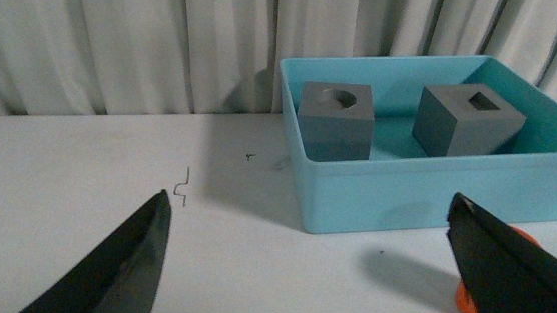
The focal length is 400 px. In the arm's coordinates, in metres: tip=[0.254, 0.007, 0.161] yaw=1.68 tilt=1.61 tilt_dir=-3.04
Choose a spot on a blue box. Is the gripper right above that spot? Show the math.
Blue box: at (399, 189)
Where the gripper would land: below the picture
Gap right in the picture ~ 0.131 m
Gap up in the picture ~ 0.230 m
Picture right, in the arm's axes = (cos(yaw), sin(yaw)) = (cos(1.68), sin(1.68)) = (-0.109, 0.994)
Picture up, in the arm's axes = (-sin(yaw), cos(yaw)) = (-0.994, -0.109)
Move = gap right * picture right + gap up * picture up = 0.131 * (-0.109, 0.994) + 0.230 * (-0.994, -0.109) = (-0.243, 0.105) m
Goal = tip + move = (0.254, 0.007) + (-0.243, 0.105) = (0.011, 0.112) m
Length of the move = sqrt((-0.243)**2 + 0.105**2) = 0.265 m
Lined up (within 0.02 m)? 0.265 >= 0.02, so no
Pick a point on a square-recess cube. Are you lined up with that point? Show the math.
Square-recess cube: at (463, 119)
Where the gripper would land: below the picture
Gap right in the picture ~ 0.232 m
Gap up in the picture ~ 0.329 m
Picture right, in the arm's axes = (cos(yaw), sin(yaw)) = (cos(1.68), sin(1.68)) = (-0.109, 0.994)
Picture up, in the arm's axes = (-sin(yaw), cos(yaw)) = (-0.994, -0.109)
Move = gap right * picture right + gap up * picture up = 0.232 * (-0.109, 0.994) + 0.329 * (-0.994, -0.109) = (-0.352, 0.195) m
Goal = tip + move = (0.254, 0.007) + (-0.352, 0.195) = (-0.098, 0.202) m
Length of the move = sqrt((-0.352)**2 + 0.195**2) = 0.402 m
Lined up (within 0.02 m)? 0.402 >= 0.02, so no
